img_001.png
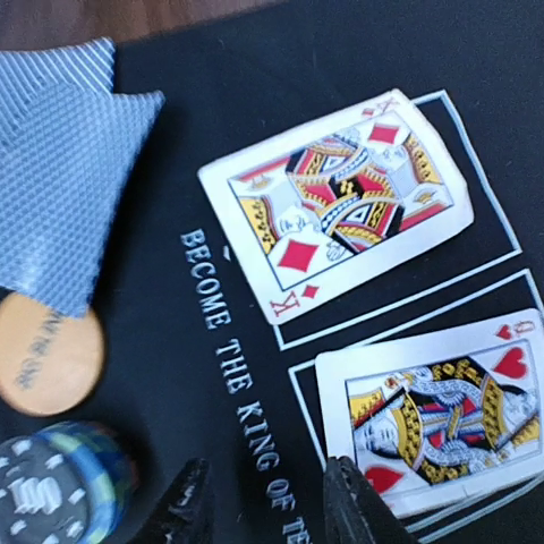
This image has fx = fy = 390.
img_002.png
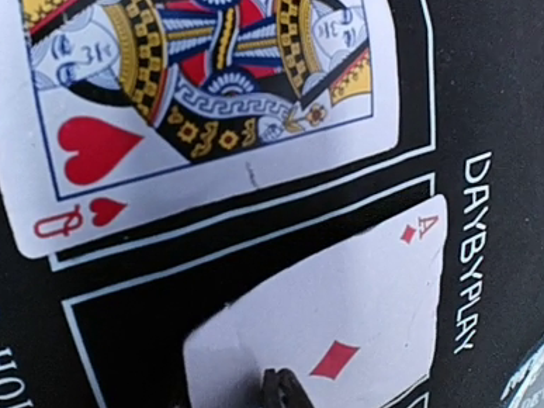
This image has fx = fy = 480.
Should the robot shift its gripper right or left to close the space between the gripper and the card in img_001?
Right.
